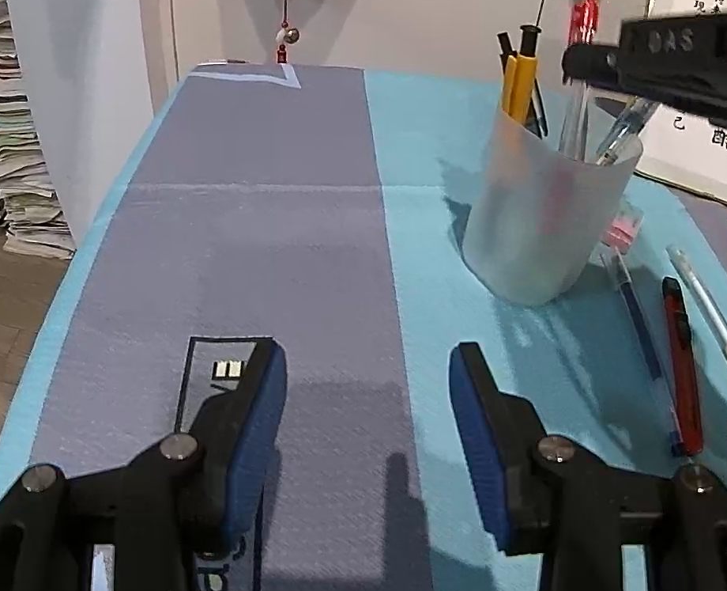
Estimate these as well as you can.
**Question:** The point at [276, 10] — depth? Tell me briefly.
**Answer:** Around 56.0 cm.

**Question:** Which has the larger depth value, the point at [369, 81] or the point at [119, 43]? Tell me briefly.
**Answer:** Looks like the point at [119, 43].

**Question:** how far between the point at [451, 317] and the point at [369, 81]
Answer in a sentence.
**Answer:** My estimate is 26.9 cm.

